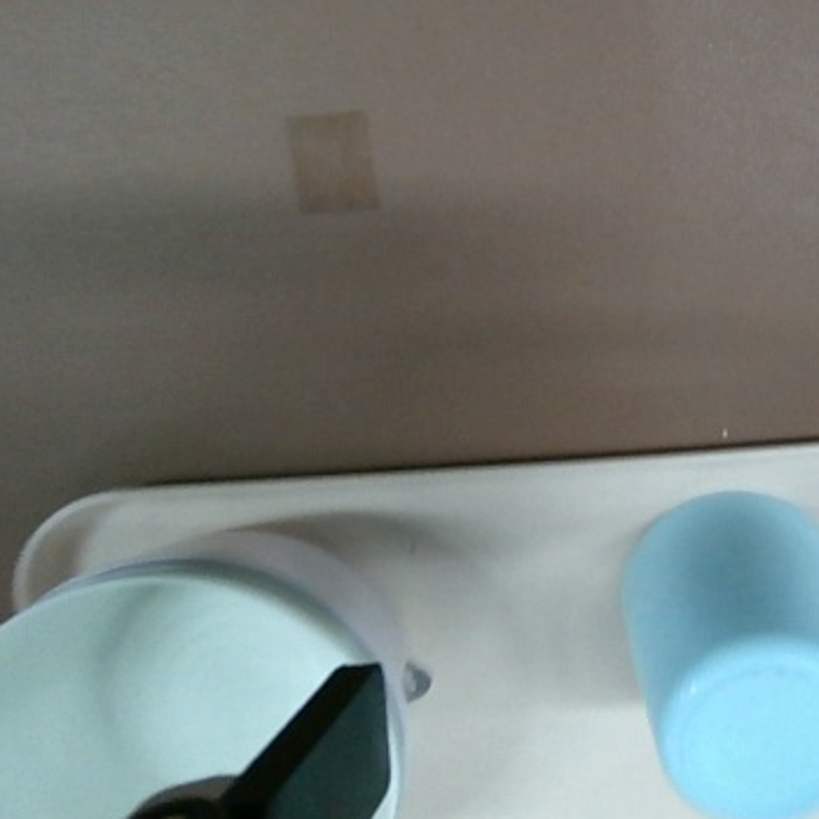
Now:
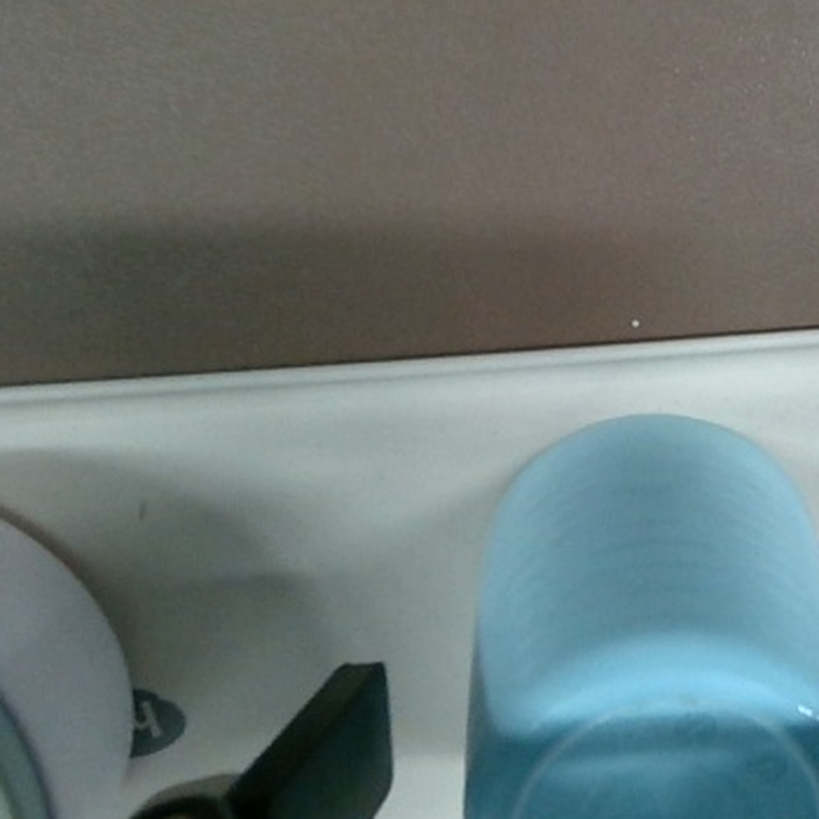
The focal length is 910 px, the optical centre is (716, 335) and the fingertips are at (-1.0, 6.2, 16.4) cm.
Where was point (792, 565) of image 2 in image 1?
out of view
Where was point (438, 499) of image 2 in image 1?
[597, 544]
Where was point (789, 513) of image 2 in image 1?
out of view
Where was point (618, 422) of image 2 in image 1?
[713, 497]
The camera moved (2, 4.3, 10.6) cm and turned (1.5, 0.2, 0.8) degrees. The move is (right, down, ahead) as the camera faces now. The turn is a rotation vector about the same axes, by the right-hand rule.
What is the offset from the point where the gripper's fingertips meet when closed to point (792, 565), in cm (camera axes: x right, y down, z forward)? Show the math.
In image 1: out of view, so can't triangulate
Depth by eye ≈ 17.5 cm
Right of the camera = (x - centre x) * depth / focal length = (792 - 716) * 17.5 / 910 = 1.5 cm
Down from the camera = (y - centre y) * depth / focal length = (565 - 335) * 17.5 / 910 = 4.4 cm
From the fingertips = (right, down, depth) - fingertips = (1.5, 4.4, 17.5) - (-1.0, 6.2, 16.4) = (2.5, -1.8, 1.1) cm
Between the fingers? maybe
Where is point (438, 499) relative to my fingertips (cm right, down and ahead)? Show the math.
In image 1: (597, 544)
Lens distortion: small
Corrected for the turn = (597, 544) rotated by (-1.5, -0.2, -0.8) degrees = (596, 571)
Shift in x = 596 - 438 = 158 px
Pixels from centre = 596 - 716 = -120 px
Depth = (focal length * move right - pixels from centre * move ahead) / shift = (910 * 2 - (-120) * 10.6) / 158 = (1820 - (-1272)) / 158 = 3092 / 158 = 19.6 cm
Right of the camera = (x - centre x) * depth / focal length = (438 - 716) * 19.6 / 910 = -6.0 cm
Down from the camera = (y - centre y) * depth / focal length = (499 - 335) * 19.6 / 910 = 3.5 cm
From the fingertips = (right, down, depth) - fingertips = (-6.0, 3.5, 19.6) - (-1.0, 6.2, 16.4) = (-5.0, -2.7, 3.2) cm
Between the fingers? no
